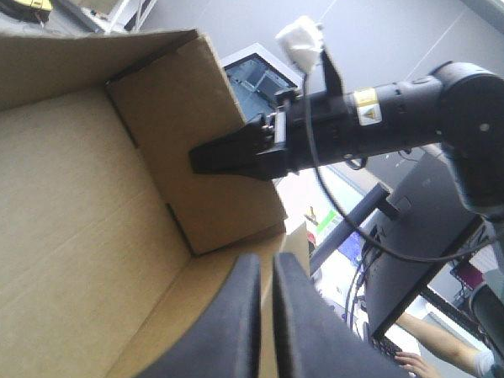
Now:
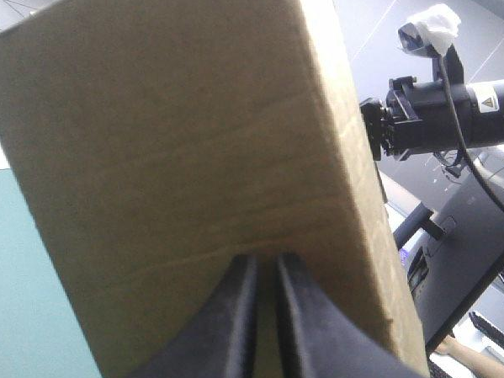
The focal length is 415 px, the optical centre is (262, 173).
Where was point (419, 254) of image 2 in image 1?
[373, 233]
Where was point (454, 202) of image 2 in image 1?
[409, 182]
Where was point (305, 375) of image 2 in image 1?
on the gripper
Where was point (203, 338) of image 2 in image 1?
on the gripper
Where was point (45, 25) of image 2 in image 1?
out of view
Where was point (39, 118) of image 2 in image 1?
out of view
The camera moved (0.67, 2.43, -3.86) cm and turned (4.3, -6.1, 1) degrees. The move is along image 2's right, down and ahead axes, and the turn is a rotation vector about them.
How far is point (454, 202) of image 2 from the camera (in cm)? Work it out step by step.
Match in image 1: (409, 182)
Lens distortion: small
With the camera's turn undone = (409, 182) rotated by (-4.3, 6.1, -1) degrees = (462, 211)
Disparity in y = 211 − 202 = 9 px, too small to triangulate
Estimated depth ≈ 118.6 cm
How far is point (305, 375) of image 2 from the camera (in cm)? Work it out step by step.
Match in image 1: it moves with the camera, so can't triangulate
Estimated depth ≈ 6.3 cm
